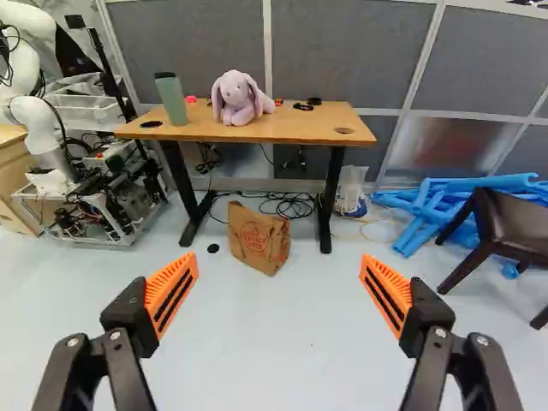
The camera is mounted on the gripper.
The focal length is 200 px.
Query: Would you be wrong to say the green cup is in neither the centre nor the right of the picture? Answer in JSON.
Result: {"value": "no"}
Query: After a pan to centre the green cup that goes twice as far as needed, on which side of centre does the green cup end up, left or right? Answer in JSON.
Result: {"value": "right"}
